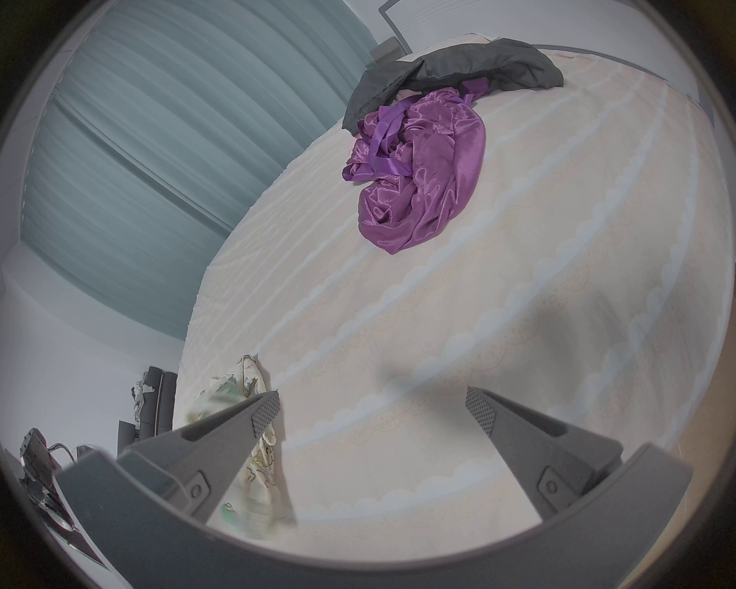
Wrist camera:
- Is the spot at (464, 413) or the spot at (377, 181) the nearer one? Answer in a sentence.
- The nearer one is the spot at (464, 413).
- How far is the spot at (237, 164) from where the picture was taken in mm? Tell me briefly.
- Maybe 1048 millimeters.
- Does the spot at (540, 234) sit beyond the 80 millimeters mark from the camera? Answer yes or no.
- Yes
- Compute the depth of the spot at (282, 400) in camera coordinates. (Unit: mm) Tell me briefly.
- Estimated at 209 millimeters.
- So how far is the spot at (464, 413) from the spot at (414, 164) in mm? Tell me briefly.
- Best guess: 251 millimeters.
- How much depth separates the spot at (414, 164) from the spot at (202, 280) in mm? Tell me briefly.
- 892 millimeters, approximately.
